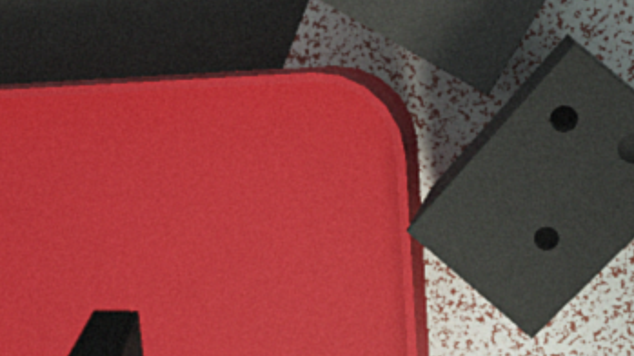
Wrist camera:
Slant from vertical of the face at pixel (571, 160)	90°
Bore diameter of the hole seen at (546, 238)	0.3in
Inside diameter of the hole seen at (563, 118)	0.4in
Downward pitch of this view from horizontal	71°
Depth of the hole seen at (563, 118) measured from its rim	0.5in
